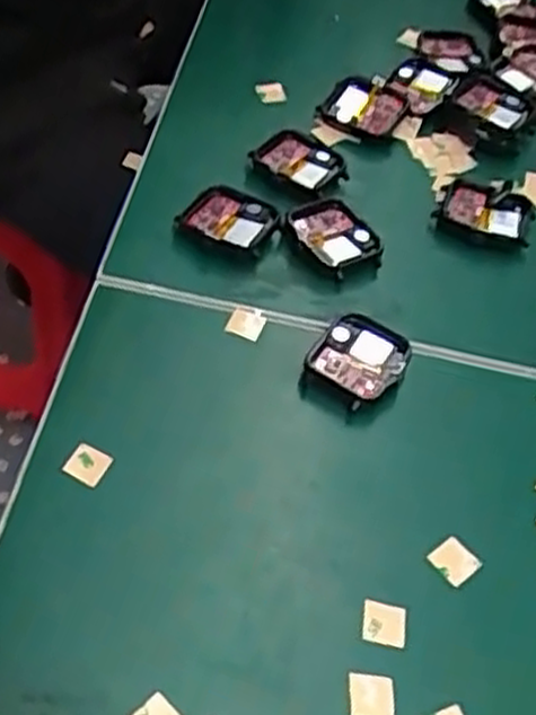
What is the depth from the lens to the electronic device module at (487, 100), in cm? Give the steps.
Edges: (462, 84), (524, 125)
Real size across the line of sight ~ 4.2 cm
Apparent size = sqrt((524 - 462)**2 + (125 - 84)**2) = 74 px
Focal length ~ 870 px
Distance = focal length * real size / apparent size = 870 * 4.2 / 74 = 49.4 cm
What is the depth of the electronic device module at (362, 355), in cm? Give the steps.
Edges: (315, 342), (400, 382)
Real size across the line of sight ~ 4.2 cm
Apparent size = sqrt((400 - 315)**2 + (382 - 342)**2) = 94 px
Distance = focal length * real size / apparent size = 870 * 4.2 / 94 = 38.9 cm
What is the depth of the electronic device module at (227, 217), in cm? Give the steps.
Edges: (189, 204), (270, 238)
Real size across the line of sight ~ 4.4 cm
Apparent size = sqrt((270 - 189)**2 + (238 - 204)**2) = 88 px
Distance = focal length * real size / apparent size = 870 * 4.4 / 88 = 43.5 cm
